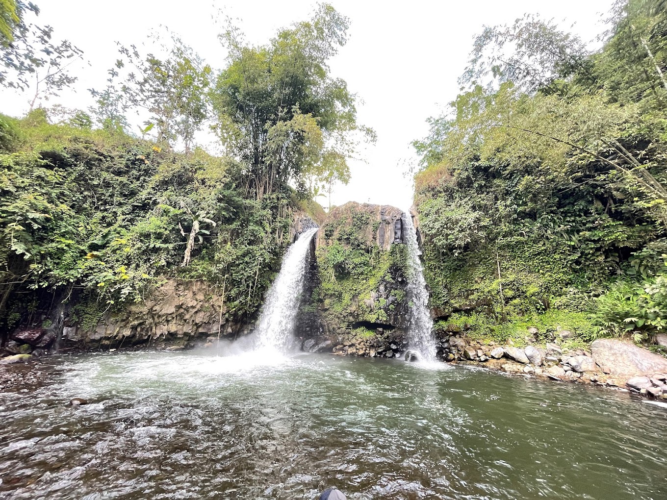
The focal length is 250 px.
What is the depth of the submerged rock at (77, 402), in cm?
421.3
